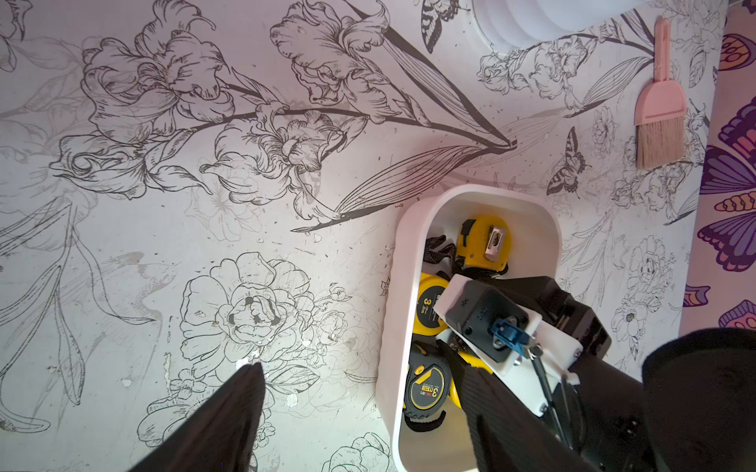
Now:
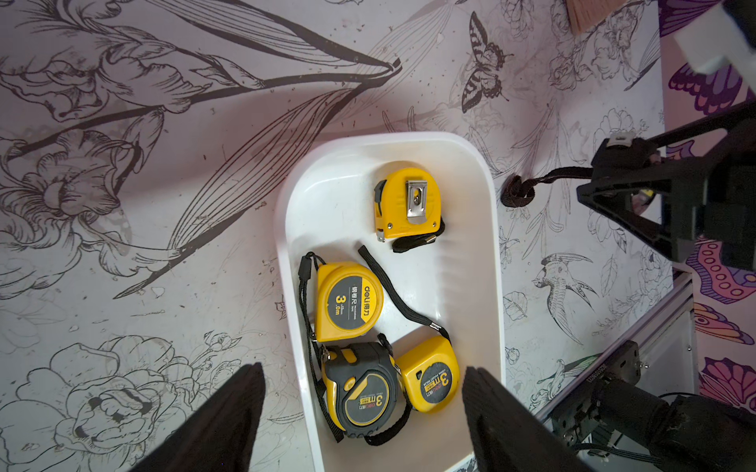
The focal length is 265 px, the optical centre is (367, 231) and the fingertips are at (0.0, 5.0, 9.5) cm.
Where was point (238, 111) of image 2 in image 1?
[409, 136]
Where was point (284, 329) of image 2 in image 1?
[380, 304]
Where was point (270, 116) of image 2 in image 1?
[426, 147]
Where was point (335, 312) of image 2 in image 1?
[421, 310]
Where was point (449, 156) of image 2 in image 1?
[534, 220]
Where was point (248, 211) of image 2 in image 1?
[390, 206]
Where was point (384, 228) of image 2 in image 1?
[466, 256]
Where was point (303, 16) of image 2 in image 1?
[468, 90]
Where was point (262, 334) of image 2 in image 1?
[365, 301]
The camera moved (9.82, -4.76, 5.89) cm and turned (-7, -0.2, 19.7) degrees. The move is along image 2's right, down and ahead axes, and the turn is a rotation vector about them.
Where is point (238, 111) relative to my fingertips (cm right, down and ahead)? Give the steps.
Match in image 1: (409, 136)
Lens distortion: small
Without the rotation = (409, 136) rotated by (7, 0.2, -19.7) degrees = (370, 89)
Parallax in x = 370 - 238 = 132 px
Pixels from centre = 370 - 367 = 3 px
Depth = (focal length * move right - pixels from centre * move ahead) / parallax = (265 * 9.82 - 3 * 5.89) / 132 = (2602.3 - 17.67) / 132 = 2584.63 / 132 = 19.6 cm
Right of the camera: about -9.4 cm
Down from the camera: about -8.3 cm
Offset = (right, down, depth) - fingertips = (-9.4, -8.3, 19.6) - (0.0, 5.0, 9.5) = (-9.4, -13.3, 10.1) cm
Would closing now pinch that exact spot? no
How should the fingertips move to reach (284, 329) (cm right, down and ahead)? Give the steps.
Match in image 1: (380, 304)
Lens distortion: small
Without the rotation = (380, 304) rotated by (7, 0.2, -19.7) degrees = (398, 262)
Parallax in x = 398 - 284 = 114 px
Pixels from centre = 398 - 367 = 31 px
Depth = (focal length * move right - pixels from centre * move ahead) / parallax = (265 * 9.82 - 31 * 5.89) / 114 = (2602.3 - 182.59) / 114 = 2419.71 / 114 = 21.2 cm
Right of the camera: about -6.6 cm
Down from the camera: about 7.3 cm
Offset = (right, down, depth) - fingertips = (-6.6, 7.3, 21.2) - (0.0, 5.0, 9.5) = (-6.6, 2.3, 11.7) cm
Would closing now pinch that exact spot? no
